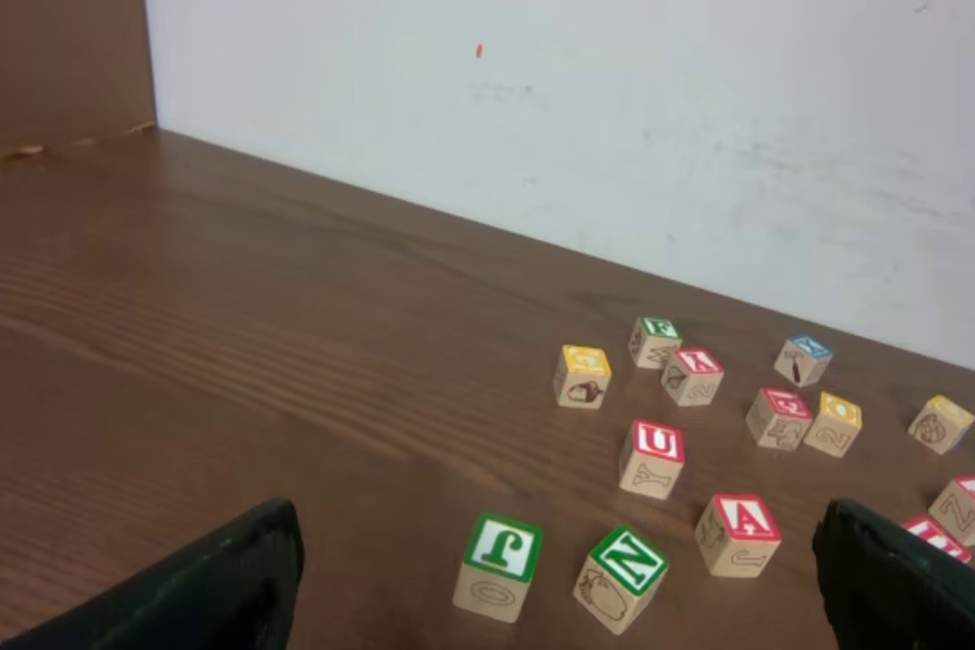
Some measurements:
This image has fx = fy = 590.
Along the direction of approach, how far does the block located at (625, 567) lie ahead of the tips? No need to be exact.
0.12 m from the fingertips.
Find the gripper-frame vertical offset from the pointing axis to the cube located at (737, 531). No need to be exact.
The up/down offset of the cube located at (737, 531) from the tool axis, in the tool frame, is 0.15 m down.
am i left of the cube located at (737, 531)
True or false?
true
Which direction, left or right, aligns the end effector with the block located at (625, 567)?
Going by the photo, right.
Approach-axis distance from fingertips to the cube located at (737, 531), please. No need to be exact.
Close to 0.15 m.
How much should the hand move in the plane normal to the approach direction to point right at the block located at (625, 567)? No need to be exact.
It's 0.03 m to the right and 0.14 m down.
